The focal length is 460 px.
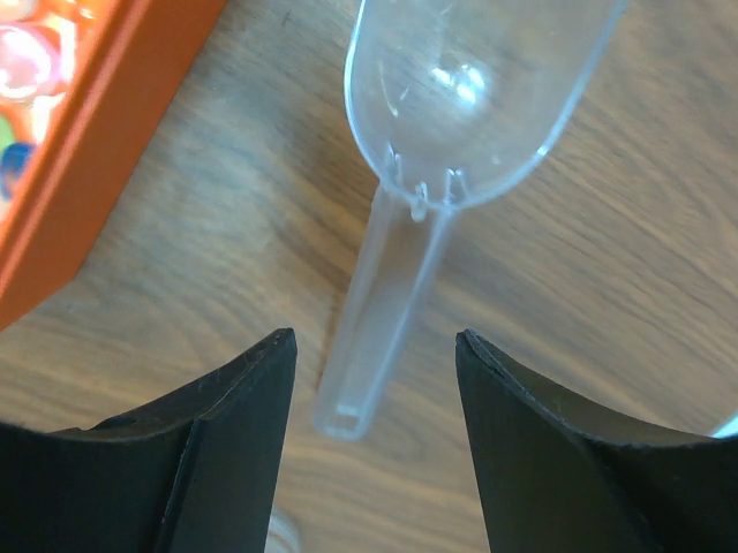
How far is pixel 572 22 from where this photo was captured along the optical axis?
145mm

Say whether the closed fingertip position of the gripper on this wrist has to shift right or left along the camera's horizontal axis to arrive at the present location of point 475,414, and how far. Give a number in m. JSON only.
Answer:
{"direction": "right", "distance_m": 0.027}

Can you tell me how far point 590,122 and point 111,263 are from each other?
18.4cm

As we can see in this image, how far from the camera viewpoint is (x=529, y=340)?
196 millimetres

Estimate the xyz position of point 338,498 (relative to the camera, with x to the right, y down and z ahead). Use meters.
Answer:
(-0.020, 0.110, 0.231)

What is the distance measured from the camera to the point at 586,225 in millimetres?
174

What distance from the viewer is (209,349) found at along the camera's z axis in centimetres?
19.0

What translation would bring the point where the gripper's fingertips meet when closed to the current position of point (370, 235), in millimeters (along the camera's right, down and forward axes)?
(-1, -36, 22)

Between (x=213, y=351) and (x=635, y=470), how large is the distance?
173 mm

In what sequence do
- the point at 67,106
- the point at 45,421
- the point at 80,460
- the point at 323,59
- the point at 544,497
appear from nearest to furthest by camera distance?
the point at 80,460 → the point at 544,497 → the point at 67,106 → the point at 323,59 → the point at 45,421

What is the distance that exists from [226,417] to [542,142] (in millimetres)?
136

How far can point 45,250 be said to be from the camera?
124 mm

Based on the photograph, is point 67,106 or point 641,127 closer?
point 67,106

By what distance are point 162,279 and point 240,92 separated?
0.08 meters

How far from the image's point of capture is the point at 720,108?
0.16 meters

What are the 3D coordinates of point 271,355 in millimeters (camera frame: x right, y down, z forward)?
(-28, 19, 118)

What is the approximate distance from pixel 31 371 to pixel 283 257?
122mm

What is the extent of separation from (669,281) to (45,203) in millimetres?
217

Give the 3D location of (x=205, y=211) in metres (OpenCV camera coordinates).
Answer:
(-0.063, -0.026, 0.165)

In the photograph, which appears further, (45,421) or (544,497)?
(45,421)

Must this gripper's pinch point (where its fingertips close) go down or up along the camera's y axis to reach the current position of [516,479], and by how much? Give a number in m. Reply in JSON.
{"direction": "down", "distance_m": 0.019}

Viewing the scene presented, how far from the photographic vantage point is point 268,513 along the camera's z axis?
4.52 inches

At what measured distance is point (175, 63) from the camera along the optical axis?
0.427ft

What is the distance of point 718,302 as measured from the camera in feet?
0.63

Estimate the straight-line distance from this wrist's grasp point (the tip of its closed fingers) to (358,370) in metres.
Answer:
0.05

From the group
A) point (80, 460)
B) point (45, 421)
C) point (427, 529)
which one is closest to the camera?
point (80, 460)

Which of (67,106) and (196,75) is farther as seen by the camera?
(196,75)
